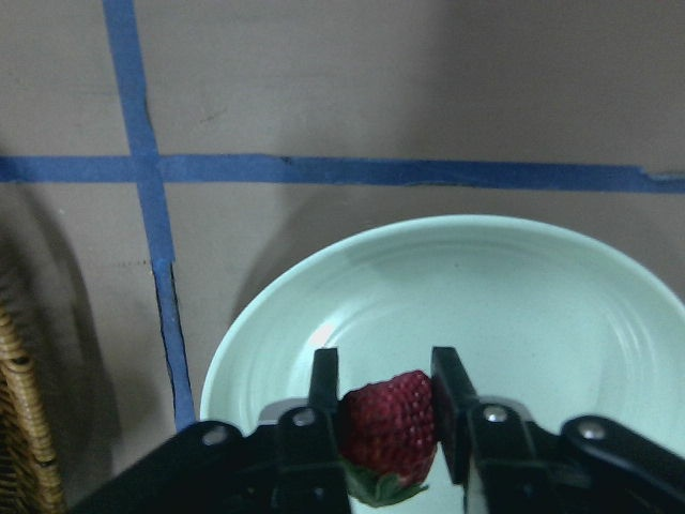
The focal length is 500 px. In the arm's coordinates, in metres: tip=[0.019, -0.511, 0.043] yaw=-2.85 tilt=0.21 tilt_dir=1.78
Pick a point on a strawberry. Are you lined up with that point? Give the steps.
Strawberry: pixel (386, 436)
Where the gripper would land: (387, 376)
Offset right in the picture ≈ -0.001 m
Offset up in the picture ≈ 0.004 m
Picture right, in the arm's axes = (cos(yaw), sin(yaw)) = (cos(-2.85), sin(-2.85)) = (-0.958, -0.287)
Picture up, in the arm's axes = (-sin(yaw), cos(yaw)) = (0.287, -0.958)
Move = offset right · picture right + offset up · picture up = -0.001 · (-0.958, -0.287) + 0.004 · (0.287, -0.958) = (0.002, -0.004) m
Goal = tip + move = (0.019, -0.511) + (0.002, -0.004) = (0.021, -0.515) m
Distance to move = √(0.002² + (-0.004)²) = 0.004 m
Lined up (within 0.02 m)? 0.004 < 0.02, so yes
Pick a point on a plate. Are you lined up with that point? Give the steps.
Plate: pixel (558, 323)
Where the gripper would land: (387, 376)
Offset right in the picture ≈ 0.067 m
Offset up in the picture ≈ -0.004 m
Picture right, in the arm's axes = (cos(yaw), sin(yaw)) = (cos(-2.85), sin(-2.85)) = (-0.958, -0.287)
Picture up, in the arm's axes = (-sin(yaw), cos(yaw)) = (0.287, -0.958)
Move = offset right · picture right + offset up · picture up = 0.067 · (-0.958, -0.287) + (-0.004) · (0.287, -0.958) = (-0.065, -0.015) m
Goal = tip + move = (0.019, -0.511) + (-0.065, -0.015) = (-0.046, -0.526) m
Distance to move = √((-0.065)² + (-0.015)²) = 0.067 m
Lined up (within 0.02 m)? 0.067 ≥ 0.02, so no
